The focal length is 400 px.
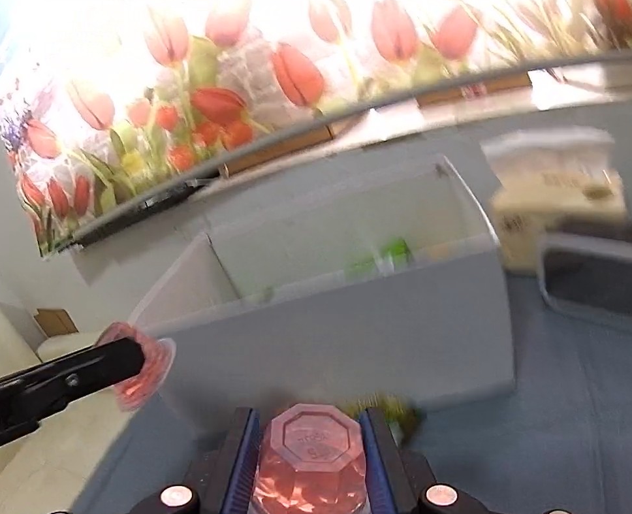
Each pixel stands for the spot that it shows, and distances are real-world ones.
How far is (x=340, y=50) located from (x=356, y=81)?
49 millimetres

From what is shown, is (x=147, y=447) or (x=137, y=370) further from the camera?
(x=147, y=447)

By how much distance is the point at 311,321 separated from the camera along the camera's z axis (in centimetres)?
25.0

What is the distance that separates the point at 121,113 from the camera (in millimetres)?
603

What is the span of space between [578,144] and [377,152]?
0.30 m

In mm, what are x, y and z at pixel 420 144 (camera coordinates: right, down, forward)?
(143, -157, 527)

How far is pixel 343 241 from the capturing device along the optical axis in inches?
17.29

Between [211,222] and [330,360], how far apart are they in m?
0.51

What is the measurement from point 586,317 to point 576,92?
1.280ft

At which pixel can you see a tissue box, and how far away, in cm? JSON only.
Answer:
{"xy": [557, 202], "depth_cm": 31.1}

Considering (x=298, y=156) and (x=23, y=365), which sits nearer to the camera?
(x=298, y=156)

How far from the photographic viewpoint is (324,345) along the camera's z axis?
0.842 feet

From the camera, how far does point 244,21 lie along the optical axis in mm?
489

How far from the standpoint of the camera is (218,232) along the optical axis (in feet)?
1.50

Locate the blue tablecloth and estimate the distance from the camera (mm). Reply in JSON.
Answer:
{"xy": [606, 486], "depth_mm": 155}

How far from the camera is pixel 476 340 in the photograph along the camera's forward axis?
23.9 cm

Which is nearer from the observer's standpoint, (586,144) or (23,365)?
(586,144)

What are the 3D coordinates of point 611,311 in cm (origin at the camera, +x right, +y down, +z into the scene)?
(23.6, 3.3, 25.5)

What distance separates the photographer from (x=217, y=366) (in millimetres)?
279
